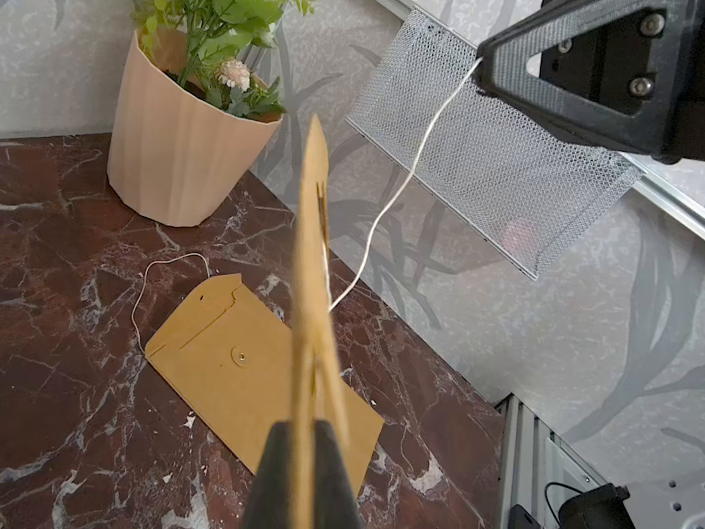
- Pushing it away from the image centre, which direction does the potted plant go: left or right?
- Left
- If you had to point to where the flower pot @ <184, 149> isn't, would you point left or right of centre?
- Right
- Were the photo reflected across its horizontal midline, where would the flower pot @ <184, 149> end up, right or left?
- Left
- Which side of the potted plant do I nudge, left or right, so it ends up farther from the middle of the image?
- Right
